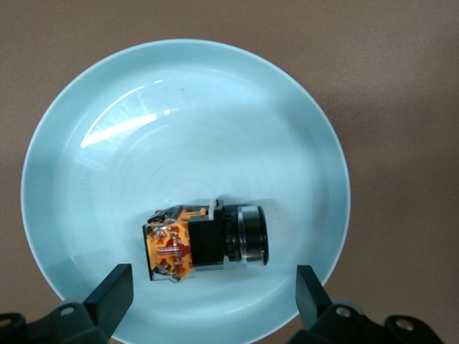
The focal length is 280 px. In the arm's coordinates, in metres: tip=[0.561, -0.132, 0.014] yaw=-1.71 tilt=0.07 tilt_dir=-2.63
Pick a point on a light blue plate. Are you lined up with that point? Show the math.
Light blue plate: pixel (169, 123)
Spot straight below the gripper: (214, 266)
Error right in the image ≈ -0.024 m
Error up in the image ≈ 0.093 m
Image right, in the arm's axes = (cos(yaw), sin(yaw)) = (cos(-1.71), sin(-1.71)) = (-0.139, -0.990)
Image up, in the arm's axes = (-sin(yaw), cos(yaw)) = (0.990, -0.139)
Move = error right × image right + error up × image up = -0.024 × (-0.139, -0.990) + 0.093 × (0.990, -0.139) = (0.095, 0.011) m
Target = tip + move = (0.561, -0.132) + (0.095, 0.011) = (0.656, -0.121) m
Length of the move = √(0.095² + 0.011²) = 0.096 m
Lined up (within 0.02 m)? 0.096 ≥ 0.02, so no
